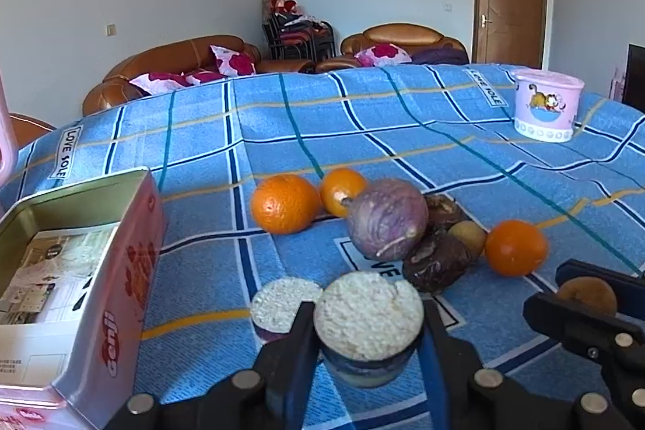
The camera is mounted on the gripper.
Before I do anything, I need to know how wide the purple fruit at (386, 219) is.
1. 0.9 inches
2. 1.8 inches
Answer: 2.
Between the blue checked tablecloth at (611, 184) and the pink cartoon tub at (545, 105), what's closest to the camera?
1. the pink cartoon tub
2. the blue checked tablecloth
Answer: 2.
I want to know how far the open pink tin at (104, 266) is from the camera.
1. 10.5 inches
2. 2.8 inches
3. 20.2 inches
4. 5.4 inches
Answer: 4.
